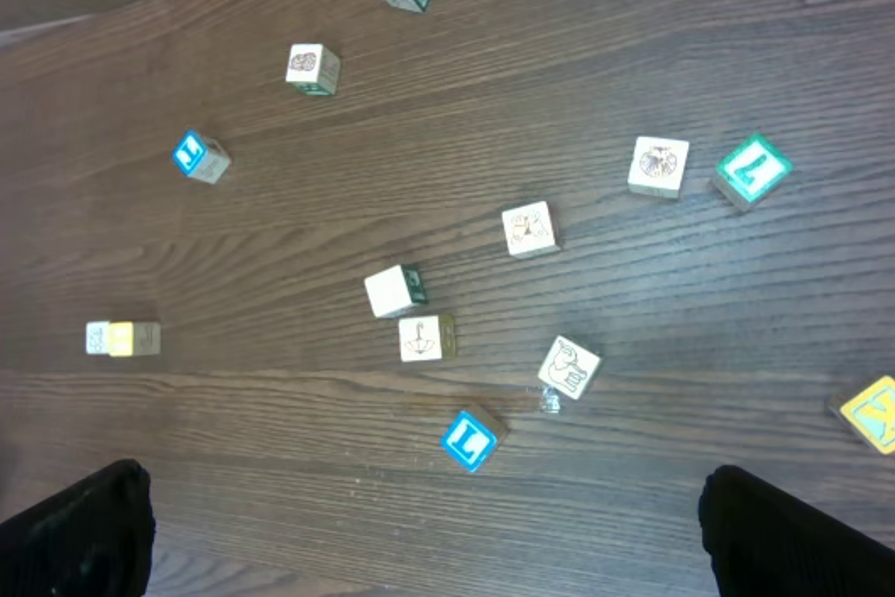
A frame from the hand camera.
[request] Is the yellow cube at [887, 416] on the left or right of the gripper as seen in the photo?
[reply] right
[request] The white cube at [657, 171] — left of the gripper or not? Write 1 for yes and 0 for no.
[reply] 0
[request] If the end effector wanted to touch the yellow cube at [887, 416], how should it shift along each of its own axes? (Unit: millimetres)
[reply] 228 mm to the right / 103 mm down / 156 mm forward
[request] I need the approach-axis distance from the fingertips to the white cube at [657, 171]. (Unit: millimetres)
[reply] 257 mm
